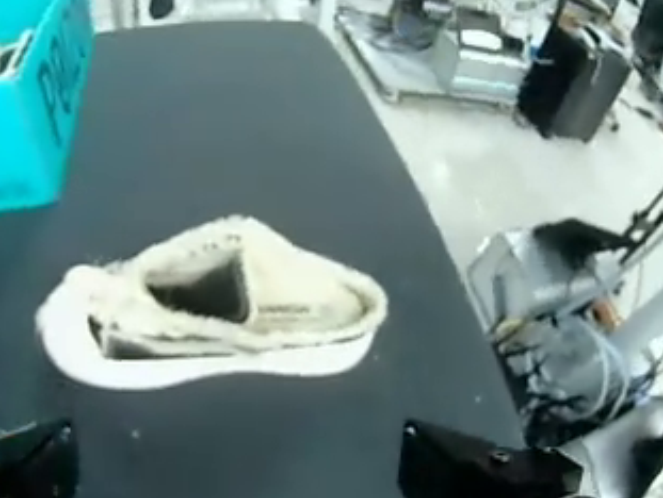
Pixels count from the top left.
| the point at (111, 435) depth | 29 centimeters. |
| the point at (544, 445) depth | 100 centimeters. |
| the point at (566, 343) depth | 102 centimeters. |
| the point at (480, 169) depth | 178 centimeters. |
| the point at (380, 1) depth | 267 centimeters. |
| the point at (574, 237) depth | 104 centimeters. |
